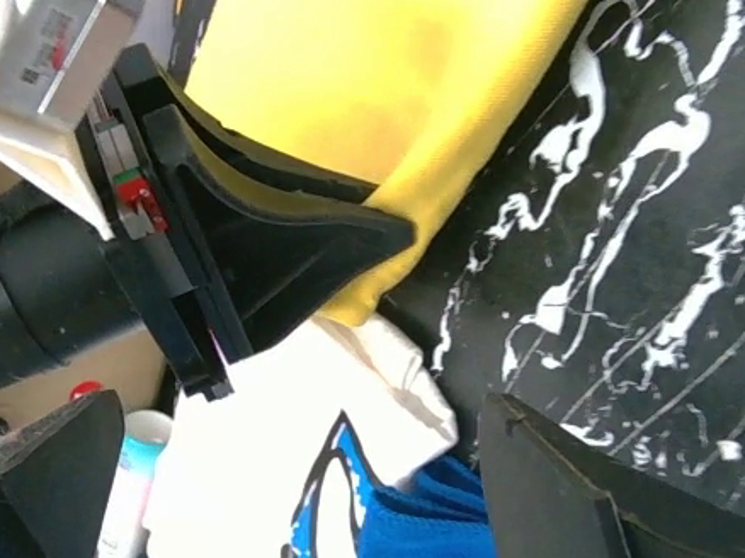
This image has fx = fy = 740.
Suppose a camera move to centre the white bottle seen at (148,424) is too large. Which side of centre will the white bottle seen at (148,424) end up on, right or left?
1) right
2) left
1
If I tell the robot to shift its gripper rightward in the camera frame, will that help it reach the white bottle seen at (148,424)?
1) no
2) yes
1
